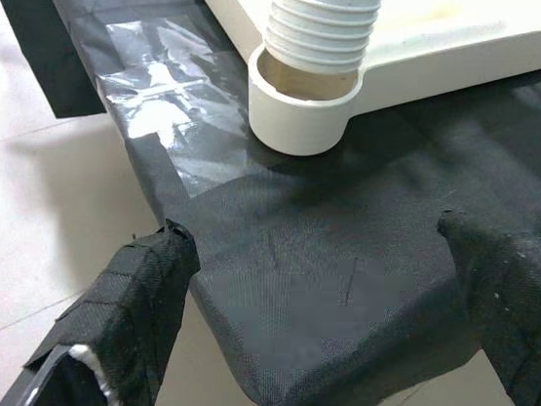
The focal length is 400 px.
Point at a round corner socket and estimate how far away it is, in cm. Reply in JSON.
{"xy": [300, 109], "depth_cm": 19.7}
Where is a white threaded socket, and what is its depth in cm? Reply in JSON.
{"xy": [326, 2], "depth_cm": 16.9}
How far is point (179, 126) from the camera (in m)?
0.23
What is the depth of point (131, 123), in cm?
23.2
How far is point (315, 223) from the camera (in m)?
0.21
